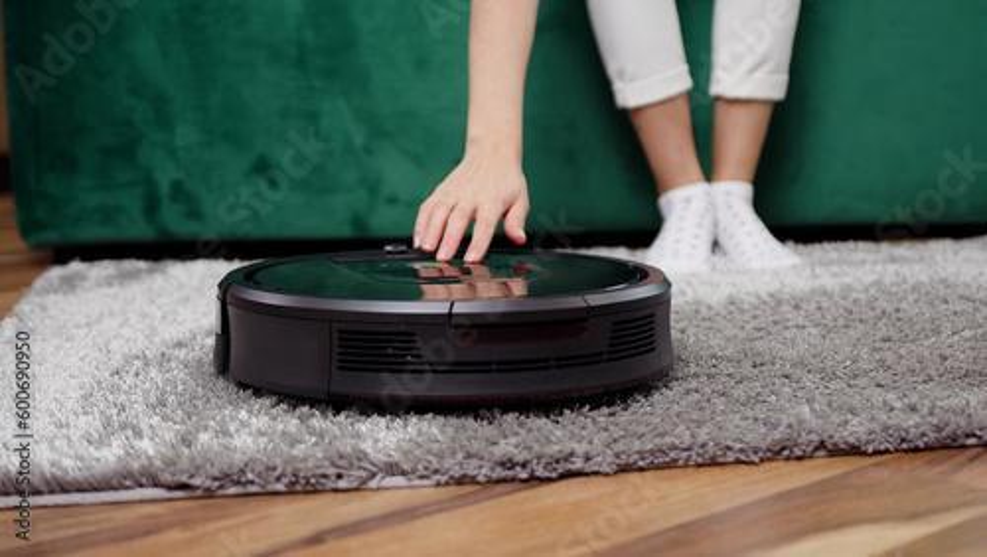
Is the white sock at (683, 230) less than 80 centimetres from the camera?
nope

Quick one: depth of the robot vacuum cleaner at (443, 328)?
96.7 centimetres

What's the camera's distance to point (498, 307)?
97.4 centimetres

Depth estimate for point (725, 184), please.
165.0 centimetres

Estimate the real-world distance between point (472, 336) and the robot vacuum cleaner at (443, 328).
2.1 centimetres

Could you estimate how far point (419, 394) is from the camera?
97.2 centimetres

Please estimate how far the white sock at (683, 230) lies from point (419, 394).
69.3 centimetres

